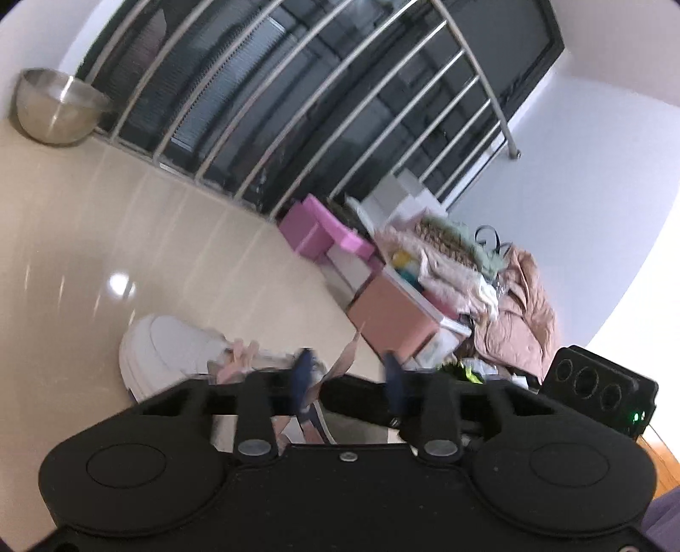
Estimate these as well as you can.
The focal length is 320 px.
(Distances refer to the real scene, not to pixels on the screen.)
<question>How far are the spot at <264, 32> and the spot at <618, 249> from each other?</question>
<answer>52.9 inches</answer>
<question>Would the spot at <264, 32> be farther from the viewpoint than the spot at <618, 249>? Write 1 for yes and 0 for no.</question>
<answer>0</answer>
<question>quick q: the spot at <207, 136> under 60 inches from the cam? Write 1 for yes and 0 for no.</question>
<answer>1</answer>
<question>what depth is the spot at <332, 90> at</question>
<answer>31.6 inches</answer>
